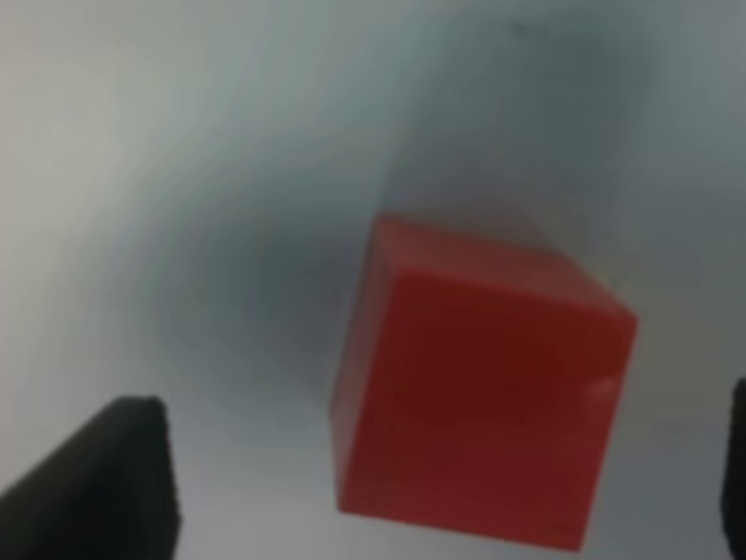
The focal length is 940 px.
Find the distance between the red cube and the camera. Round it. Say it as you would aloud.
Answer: six inches
